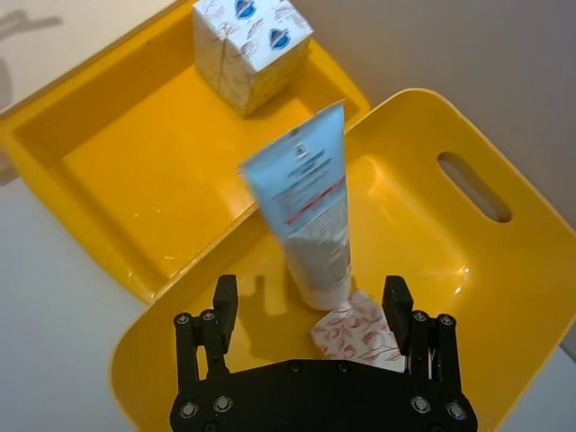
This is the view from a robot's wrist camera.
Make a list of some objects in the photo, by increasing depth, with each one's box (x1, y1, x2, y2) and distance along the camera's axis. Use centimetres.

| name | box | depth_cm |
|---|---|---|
| white patterned box | [194, 0, 313, 114] | 25.9 |
| white red patterned packet | [310, 292, 405, 372] | 28.9 |
| yellow plastic tray | [111, 90, 576, 431] | 31.2 |
| yellow plastic tray | [0, 2, 369, 302] | 33.4 |

